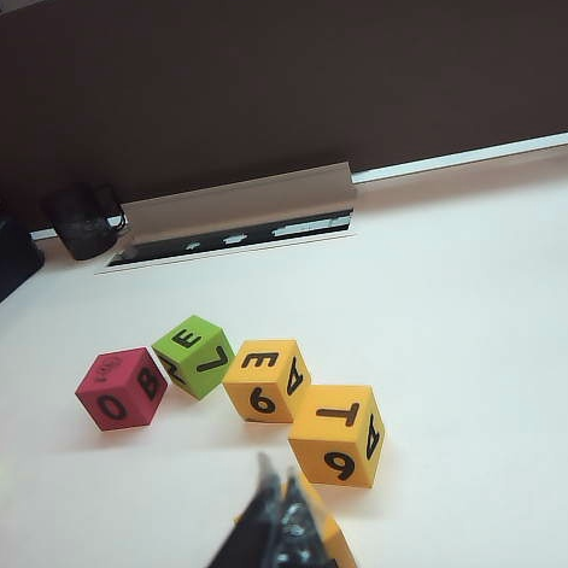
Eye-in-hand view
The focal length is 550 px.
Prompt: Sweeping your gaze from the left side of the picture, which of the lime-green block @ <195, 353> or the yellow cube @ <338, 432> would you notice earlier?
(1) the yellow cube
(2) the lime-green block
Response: (2)

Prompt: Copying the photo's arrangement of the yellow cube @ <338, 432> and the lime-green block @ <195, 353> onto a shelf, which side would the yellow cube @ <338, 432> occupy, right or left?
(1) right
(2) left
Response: (1)

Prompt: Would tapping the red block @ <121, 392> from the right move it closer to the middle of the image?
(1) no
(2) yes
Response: (1)

